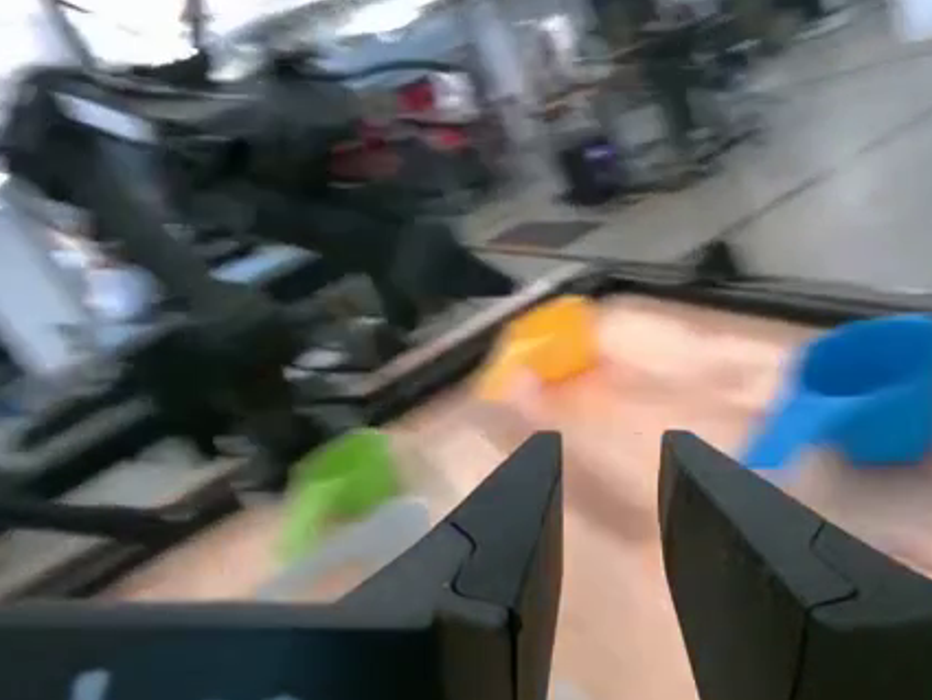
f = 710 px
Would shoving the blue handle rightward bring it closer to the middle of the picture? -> No
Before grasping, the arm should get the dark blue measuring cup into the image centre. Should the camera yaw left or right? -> Right
